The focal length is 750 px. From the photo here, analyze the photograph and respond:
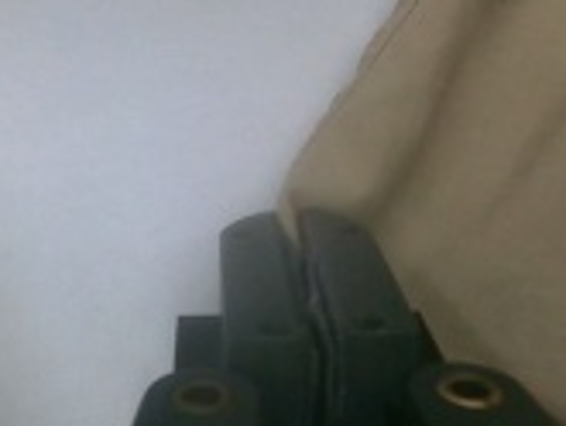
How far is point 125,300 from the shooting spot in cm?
12.3

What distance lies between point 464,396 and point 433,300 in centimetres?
3.8

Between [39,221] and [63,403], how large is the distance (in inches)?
1.25

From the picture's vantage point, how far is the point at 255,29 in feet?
0.476

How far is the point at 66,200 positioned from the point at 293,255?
0.163ft

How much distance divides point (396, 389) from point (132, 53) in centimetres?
8.8

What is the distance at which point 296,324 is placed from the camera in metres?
0.079

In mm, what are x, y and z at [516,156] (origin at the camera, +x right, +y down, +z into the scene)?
(37, -9, 124)

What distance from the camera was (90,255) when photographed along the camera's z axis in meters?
0.125

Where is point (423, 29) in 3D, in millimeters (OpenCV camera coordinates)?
(24, -31, 131)

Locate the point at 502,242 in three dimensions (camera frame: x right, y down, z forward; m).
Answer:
(0.033, 0.004, 0.115)

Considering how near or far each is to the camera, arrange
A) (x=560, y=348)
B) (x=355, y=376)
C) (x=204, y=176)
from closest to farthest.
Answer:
1. (x=355, y=376)
2. (x=560, y=348)
3. (x=204, y=176)

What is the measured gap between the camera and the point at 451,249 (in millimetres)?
115

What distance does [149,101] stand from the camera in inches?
5.38

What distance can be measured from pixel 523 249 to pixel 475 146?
0.020 metres

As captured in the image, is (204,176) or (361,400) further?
(204,176)

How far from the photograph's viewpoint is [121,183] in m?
0.130

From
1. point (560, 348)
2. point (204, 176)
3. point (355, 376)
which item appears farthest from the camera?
point (204, 176)

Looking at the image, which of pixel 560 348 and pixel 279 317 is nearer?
pixel 279 317

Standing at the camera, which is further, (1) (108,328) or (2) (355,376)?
(1) (108,328)

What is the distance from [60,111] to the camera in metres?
0.133

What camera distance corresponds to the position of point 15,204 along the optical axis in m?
0.127

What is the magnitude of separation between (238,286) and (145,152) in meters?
0.054
